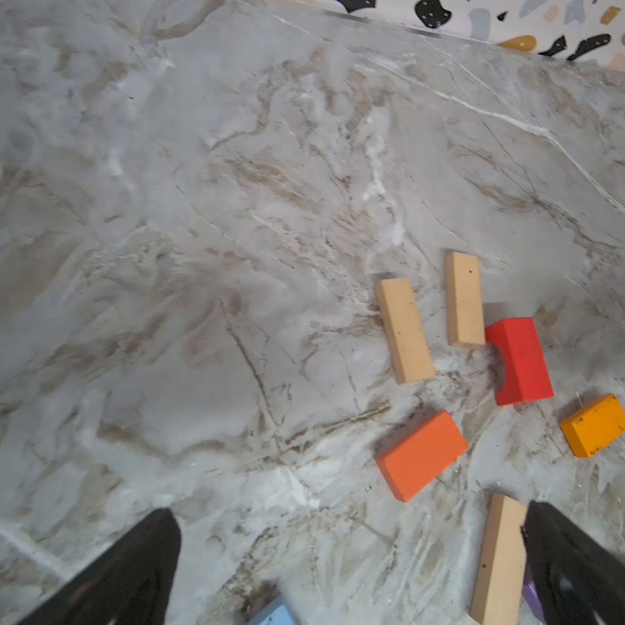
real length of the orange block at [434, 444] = 2.5 inches.
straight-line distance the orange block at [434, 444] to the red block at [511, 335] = 3.9 inches.
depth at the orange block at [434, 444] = 9.6 inches.
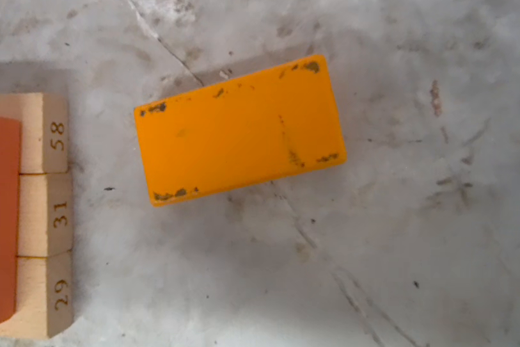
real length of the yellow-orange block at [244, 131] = 2.3 inches.
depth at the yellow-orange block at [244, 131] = 4.8 inches.
